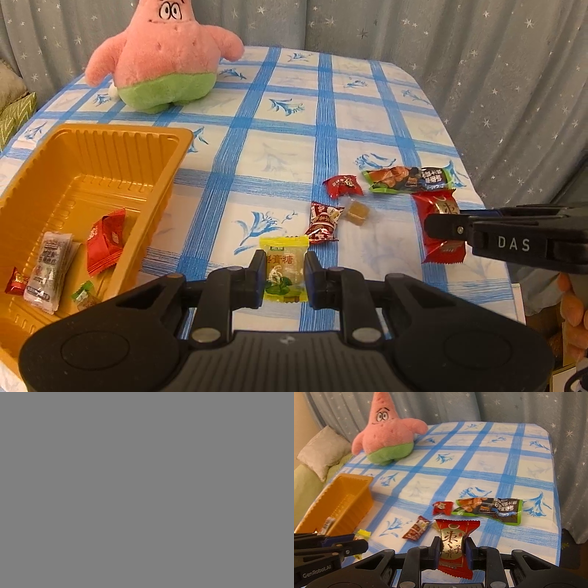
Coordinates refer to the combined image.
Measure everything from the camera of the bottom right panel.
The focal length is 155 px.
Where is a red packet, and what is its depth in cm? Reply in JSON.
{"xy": [455, 546], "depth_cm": 12.9}
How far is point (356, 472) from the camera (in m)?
0.495
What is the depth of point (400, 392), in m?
0.563
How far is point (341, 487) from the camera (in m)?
0.386
